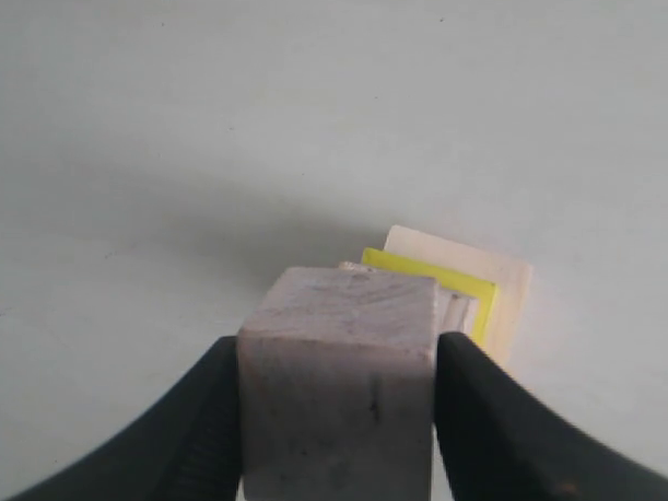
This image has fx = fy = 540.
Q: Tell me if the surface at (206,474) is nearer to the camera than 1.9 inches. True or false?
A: false
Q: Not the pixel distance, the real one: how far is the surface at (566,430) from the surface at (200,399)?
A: 2.2 inches
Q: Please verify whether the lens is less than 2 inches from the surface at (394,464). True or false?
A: false
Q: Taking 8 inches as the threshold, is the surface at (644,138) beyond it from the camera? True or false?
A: true
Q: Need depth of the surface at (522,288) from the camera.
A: 11.1 inches
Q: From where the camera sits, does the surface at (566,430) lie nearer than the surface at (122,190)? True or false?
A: true
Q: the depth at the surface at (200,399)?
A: 3.6 inches
